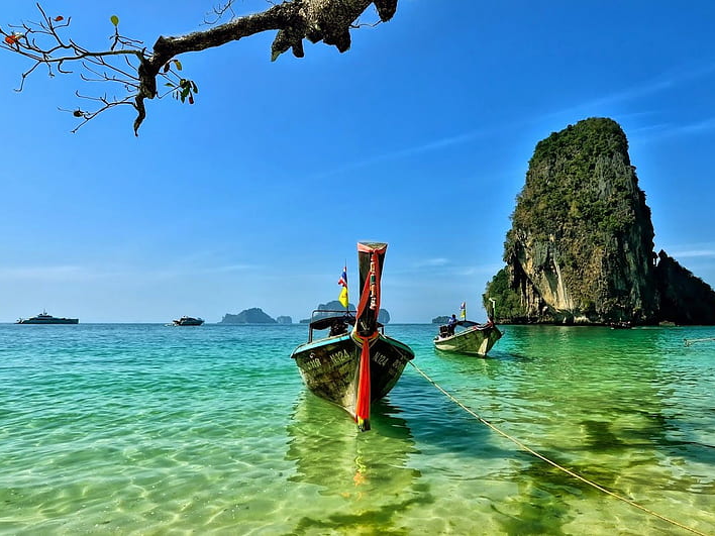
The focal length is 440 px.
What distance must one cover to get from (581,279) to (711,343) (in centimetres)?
4114

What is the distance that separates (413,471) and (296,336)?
5773 centimetres

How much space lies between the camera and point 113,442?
7.92 m

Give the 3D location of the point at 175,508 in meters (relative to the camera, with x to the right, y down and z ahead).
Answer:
(-2.14, 2.83, 5.17)

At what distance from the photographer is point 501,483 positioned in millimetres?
5760

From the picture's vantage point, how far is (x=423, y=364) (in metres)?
21.5

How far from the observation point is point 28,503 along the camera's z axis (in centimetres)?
540

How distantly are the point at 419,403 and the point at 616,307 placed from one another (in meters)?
73.2

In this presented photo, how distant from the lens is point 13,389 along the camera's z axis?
548 inches

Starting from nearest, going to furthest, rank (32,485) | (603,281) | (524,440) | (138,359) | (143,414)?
(32,485) → (524,440) → (143,414) → (138,359) → (603,281)

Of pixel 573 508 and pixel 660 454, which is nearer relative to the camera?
pixel 573 508

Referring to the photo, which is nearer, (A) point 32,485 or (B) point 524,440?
(A) point 32,485

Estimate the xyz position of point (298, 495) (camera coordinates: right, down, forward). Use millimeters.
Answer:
(-736, 2845, 5478)

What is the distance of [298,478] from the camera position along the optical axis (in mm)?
6022

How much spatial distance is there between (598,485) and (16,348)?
39.3 m

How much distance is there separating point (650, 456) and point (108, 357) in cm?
2705

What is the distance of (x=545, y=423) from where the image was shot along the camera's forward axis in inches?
351

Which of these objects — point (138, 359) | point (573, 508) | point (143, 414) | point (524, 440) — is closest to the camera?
point (573, 508)

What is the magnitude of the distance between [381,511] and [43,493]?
436 cm

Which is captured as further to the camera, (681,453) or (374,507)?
(681,453)

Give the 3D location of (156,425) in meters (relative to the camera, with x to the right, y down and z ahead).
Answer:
(-4.20, 3.30, 9.19)

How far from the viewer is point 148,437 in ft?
27.1

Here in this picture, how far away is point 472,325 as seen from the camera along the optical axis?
82.4ft
